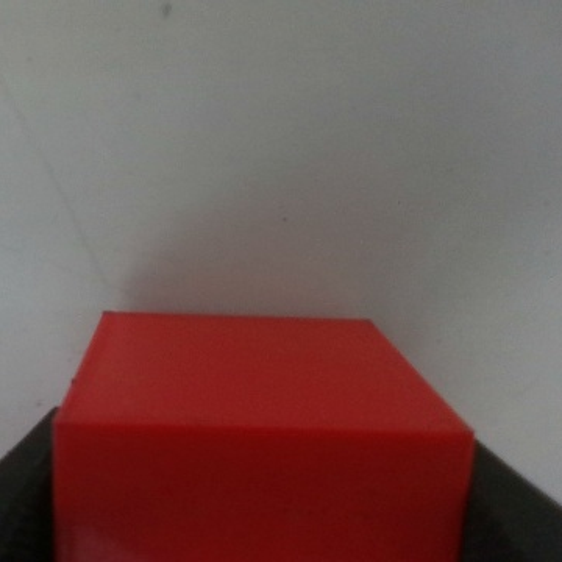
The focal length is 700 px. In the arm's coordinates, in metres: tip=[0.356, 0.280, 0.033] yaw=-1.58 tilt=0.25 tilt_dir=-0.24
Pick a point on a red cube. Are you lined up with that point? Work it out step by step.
Red cube: pixel (263, 444)
Spot straight below the gripper: (231, 475)
Gap right in the picture ≈ 0.001 m
Gap up in the picture ≈ 0.015 m
Picture right, in the arm's axes = (cos(yaw), sin(yaw)) = (cos(-1.58), sin(-1.58)) = (-0.009, -1.000)
Picture up, in the arm's axes = (-sin(yaw), cos(yaw)) = (1.000, -0.009)
Move = gap right * picture right + gap up * picture up = 0.001 * (-0.009, -1.000) + 0.015 * (1.000, -0.009) = (0.015, -0.001) m
New position = tip + move = (0.356, 0.280) + (0.015, -0.001) = (0.371, 0.279) m
Distance to move = sqrt(0.015^2 + (-0.001)^2) = 0.015 m
Lined up (within 0.02 m)? 0.015 < 0.02, so yes
